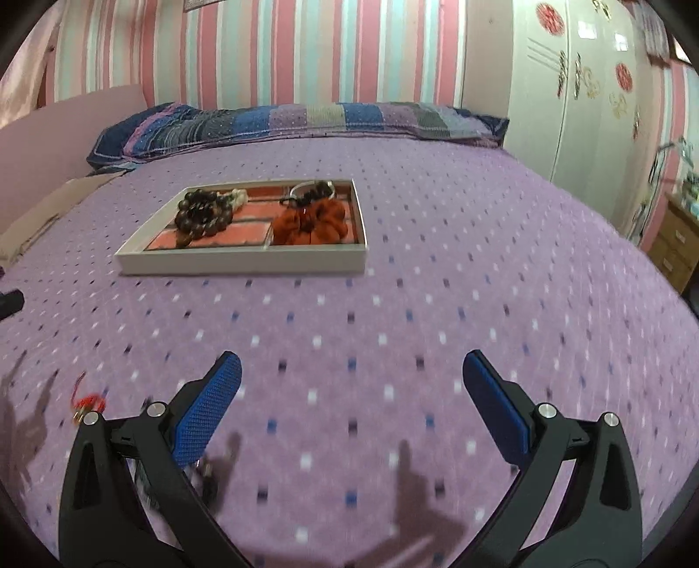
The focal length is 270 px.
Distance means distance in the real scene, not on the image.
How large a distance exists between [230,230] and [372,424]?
0.330 m

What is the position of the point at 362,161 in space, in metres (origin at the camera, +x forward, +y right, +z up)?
(0.667, 0.037, 0.307)

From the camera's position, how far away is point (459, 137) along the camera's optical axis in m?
1.070

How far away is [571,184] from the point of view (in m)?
1.174

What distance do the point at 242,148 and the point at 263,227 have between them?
717mm

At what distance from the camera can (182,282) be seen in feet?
0.885

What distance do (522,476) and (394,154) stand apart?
860mm

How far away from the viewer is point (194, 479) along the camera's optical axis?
11.5 centimetres

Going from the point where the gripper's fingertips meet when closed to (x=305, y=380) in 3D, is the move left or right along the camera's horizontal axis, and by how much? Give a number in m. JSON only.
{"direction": "left", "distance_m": 0.033}

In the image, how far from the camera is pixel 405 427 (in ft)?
0.513

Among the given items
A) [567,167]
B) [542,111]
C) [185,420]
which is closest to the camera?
[185,420]

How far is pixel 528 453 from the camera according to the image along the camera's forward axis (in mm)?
51

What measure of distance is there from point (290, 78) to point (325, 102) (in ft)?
0.949

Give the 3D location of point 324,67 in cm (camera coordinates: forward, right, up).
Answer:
(131.1, -15.4, 132.4)

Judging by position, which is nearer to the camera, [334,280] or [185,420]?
[185,420]

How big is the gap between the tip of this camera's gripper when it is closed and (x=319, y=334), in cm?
9.7

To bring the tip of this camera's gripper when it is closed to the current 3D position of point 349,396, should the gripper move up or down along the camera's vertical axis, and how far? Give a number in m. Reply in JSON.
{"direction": "down", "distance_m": 0.046}

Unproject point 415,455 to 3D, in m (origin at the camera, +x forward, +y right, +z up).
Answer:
(0.140, 0.042, -0.112)

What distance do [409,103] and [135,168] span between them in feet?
4.796

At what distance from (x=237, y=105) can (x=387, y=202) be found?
1.609m

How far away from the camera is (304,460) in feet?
0.449

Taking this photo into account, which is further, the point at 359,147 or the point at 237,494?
the point at 359,147

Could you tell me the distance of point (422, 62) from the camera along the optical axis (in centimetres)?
128.7

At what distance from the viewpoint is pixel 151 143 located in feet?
3.102

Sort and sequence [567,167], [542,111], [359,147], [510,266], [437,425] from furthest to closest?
1. [567,167]
2. [542,111]
3. [359,147]
4. [510,266]
5. [437,425]

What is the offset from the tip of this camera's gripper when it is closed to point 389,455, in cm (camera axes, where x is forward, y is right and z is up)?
(1.2, 2.4, -7.4)

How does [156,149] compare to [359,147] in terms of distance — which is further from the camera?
[156,149]
